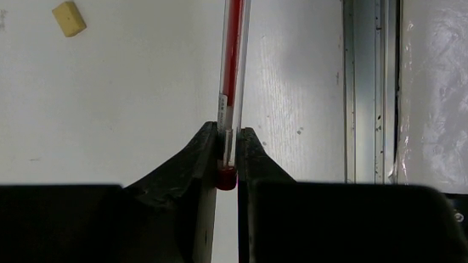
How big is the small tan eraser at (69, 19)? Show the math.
Actual size ≈ 3.6 cm
Edges: (61, 3), (77, 33)
Size in pixels = √((77 − 61)² + (33 − 3)²) = 34 px
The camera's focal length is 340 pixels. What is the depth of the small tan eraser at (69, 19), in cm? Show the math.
Distance from the camera = focal length × actual size ÷ size in pixels = 340 × 3.6 ÷ 34 = 36.0 cm
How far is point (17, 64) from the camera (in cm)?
39.8
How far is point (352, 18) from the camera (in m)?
0.32
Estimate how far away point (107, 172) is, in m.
0.40
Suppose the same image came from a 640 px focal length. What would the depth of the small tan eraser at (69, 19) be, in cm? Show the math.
Distance from the camera = focal length × actual size ÷ size in pixels = 640 × 3.6 ÷ 34 = 67.8 cm
